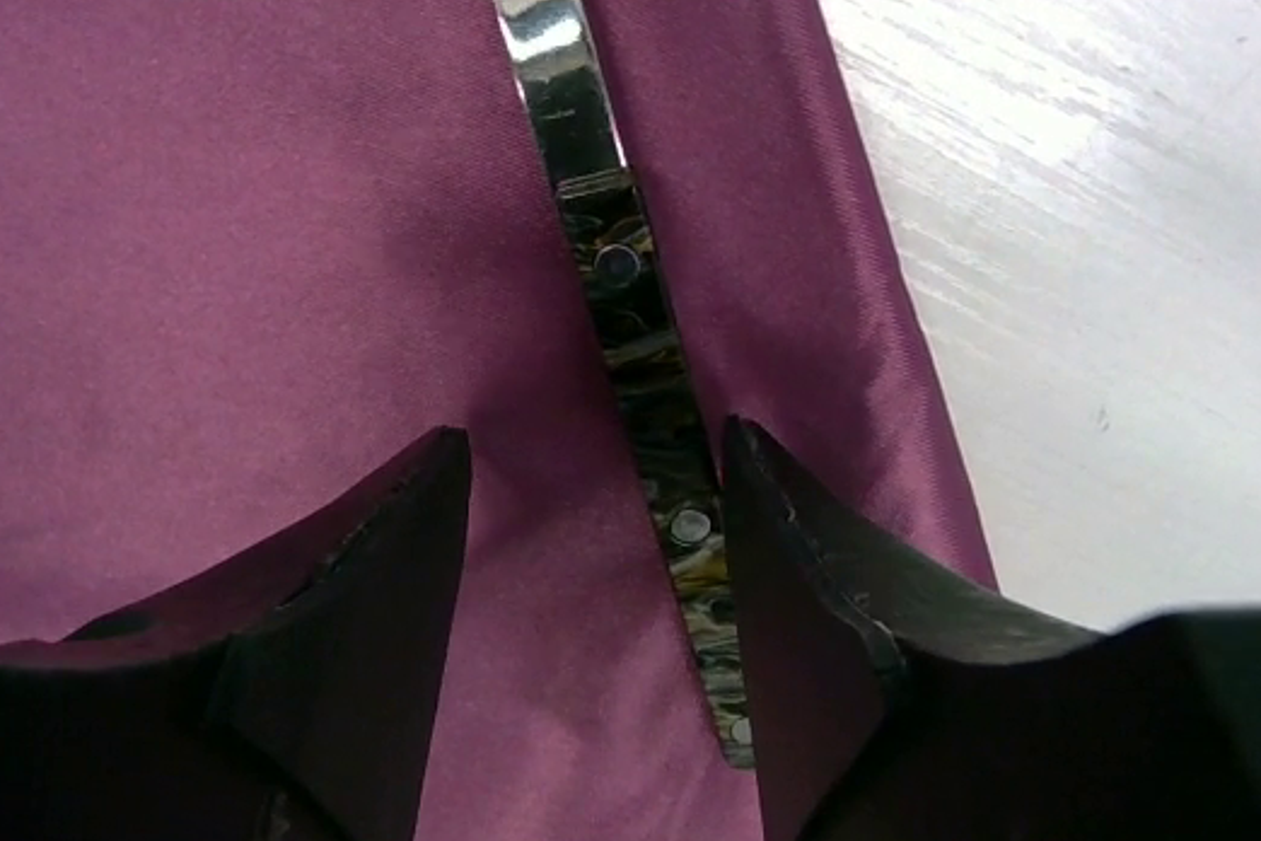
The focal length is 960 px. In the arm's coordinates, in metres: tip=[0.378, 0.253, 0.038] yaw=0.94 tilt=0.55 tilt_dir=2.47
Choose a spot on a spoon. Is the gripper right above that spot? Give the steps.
Spoon: at (600, 252)
Going straight down, the gripper lands at: (595, 426)
Error right in the image ≈ 0.002 m
Error up in the image ≈ 0.030 m
Image right, in the arm's axes = (cos(yaw), sin(yaw)) = (cos(0.94), sin(0.94)) = (0.590, 0.808)
Image up, in the arm's axes = (-sin(yaw), cos(yaw)) = (-0.808, 0.590)
Move = error right × image right + error up × image up = 0.002 × (0.590, 0.808) + 0.030 × (-0.808, 0.590) = (-0.023, 0.019) m
Goal = tip + move = (0.378, 0.253) + (-0.023, 0.019) = (0.355, 0.272) m
Length of the move = √((-0.023)² + 0.019²) = 0.030 m
Lined up (within 0.02 m)? 0.030 ≥ 0.02, so no
